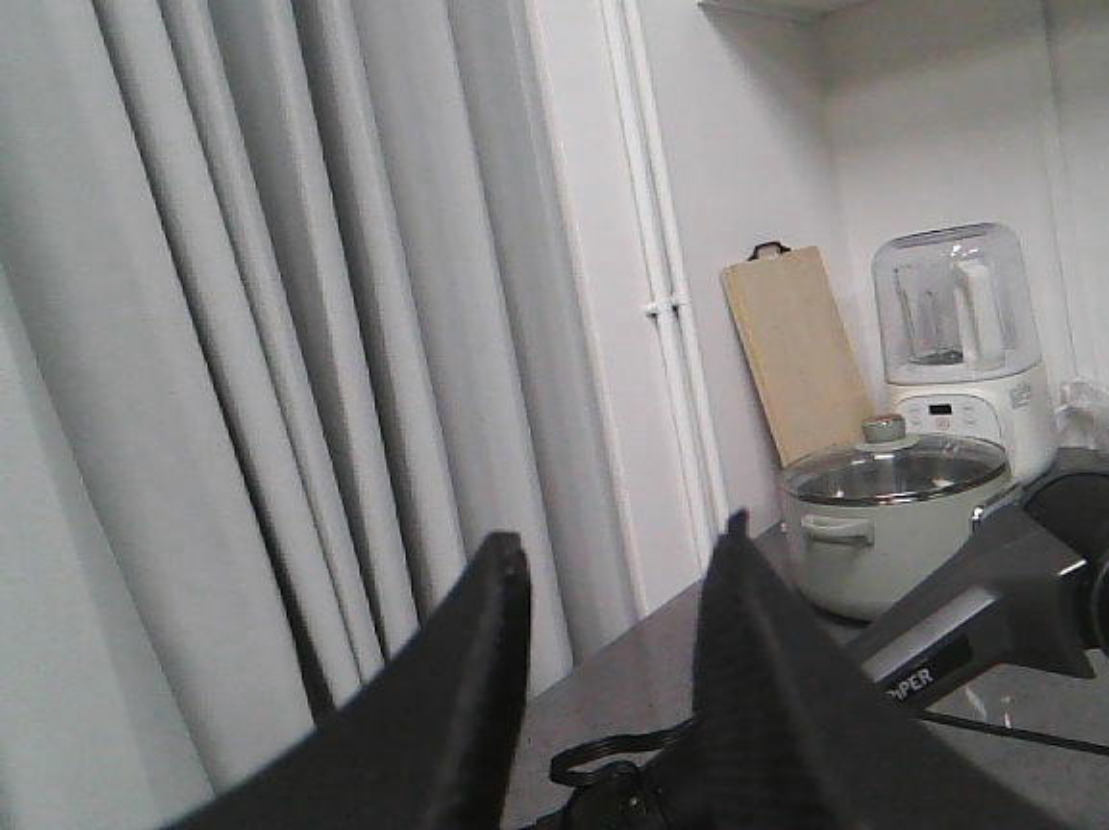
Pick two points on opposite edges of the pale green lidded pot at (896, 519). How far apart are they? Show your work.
Actual span: about 24.9 cm
Edge pixels: (793, 575), (960, 436)
Span in the image = sqrt((960 - 793)^2 + (575 - 436)^2) = 217 px
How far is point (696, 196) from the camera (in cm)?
130.0
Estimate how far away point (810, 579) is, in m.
1.012
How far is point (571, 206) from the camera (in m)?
1.113
